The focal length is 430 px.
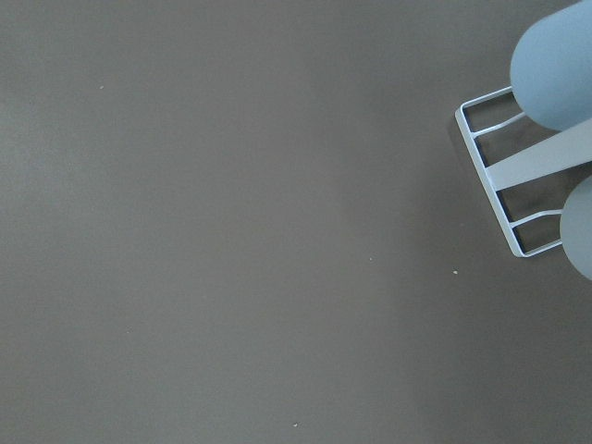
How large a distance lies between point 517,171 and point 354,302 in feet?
0.505

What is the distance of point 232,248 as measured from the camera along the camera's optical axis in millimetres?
356

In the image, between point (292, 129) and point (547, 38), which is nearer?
point (547, 38)

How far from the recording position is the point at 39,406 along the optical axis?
354 millimetres

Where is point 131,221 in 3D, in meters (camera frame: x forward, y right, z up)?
(0.361, -0.138, 0.003)

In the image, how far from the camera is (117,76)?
36.9 cm

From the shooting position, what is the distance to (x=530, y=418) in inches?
13.36

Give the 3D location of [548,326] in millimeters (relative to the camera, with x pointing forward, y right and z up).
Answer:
(344, 201, -81)

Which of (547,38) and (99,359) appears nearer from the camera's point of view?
(547,38)

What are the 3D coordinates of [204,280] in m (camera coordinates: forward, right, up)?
(0.356, -0.076, -0.046)

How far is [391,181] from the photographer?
35.5cm

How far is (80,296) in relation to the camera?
359mm

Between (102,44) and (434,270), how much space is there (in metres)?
0.341

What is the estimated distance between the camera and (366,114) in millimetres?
359

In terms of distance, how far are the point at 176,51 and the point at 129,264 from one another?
0.185 m

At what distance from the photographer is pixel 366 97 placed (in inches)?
14.17

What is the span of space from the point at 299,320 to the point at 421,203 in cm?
13.8

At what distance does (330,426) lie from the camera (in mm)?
344

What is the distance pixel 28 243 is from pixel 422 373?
0.344m

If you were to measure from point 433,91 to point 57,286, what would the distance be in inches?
13.92
